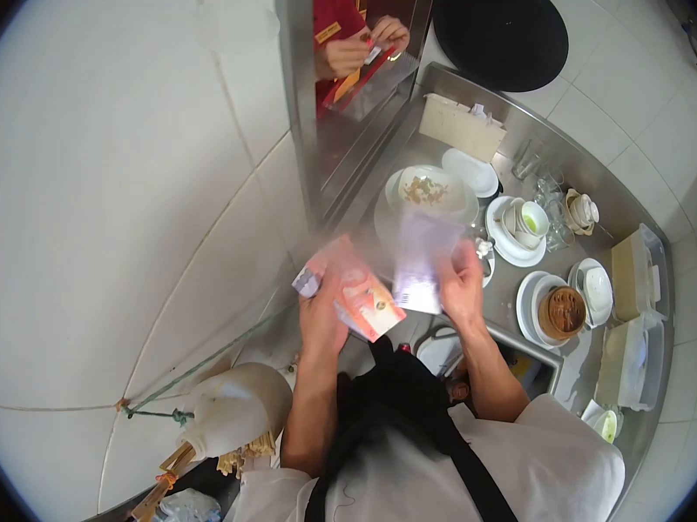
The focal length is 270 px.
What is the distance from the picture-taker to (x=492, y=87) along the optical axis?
635mm

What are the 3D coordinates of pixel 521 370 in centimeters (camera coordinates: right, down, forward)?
(70.3, 45.7, 86.5)

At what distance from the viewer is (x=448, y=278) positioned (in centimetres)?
33.8

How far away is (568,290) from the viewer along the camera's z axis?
571 mm

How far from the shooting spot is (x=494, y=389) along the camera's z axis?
32.0 centimetres

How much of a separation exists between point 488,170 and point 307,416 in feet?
2.613

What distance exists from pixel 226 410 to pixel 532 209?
0.869 metres

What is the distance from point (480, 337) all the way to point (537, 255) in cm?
52.1

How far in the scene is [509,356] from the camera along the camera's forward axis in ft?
2.944

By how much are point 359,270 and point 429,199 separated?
32.7 centimetres

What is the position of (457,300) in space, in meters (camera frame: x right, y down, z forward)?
(0.143, 0.053, 0.333)

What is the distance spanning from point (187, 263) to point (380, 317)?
270 mm

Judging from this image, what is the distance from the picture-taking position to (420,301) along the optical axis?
0.372 metres

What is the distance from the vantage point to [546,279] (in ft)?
1.985

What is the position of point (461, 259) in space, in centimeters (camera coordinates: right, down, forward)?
(15.7, -0.1, 35.3)

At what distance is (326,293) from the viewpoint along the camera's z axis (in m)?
0.341

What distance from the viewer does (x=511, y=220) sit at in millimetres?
641
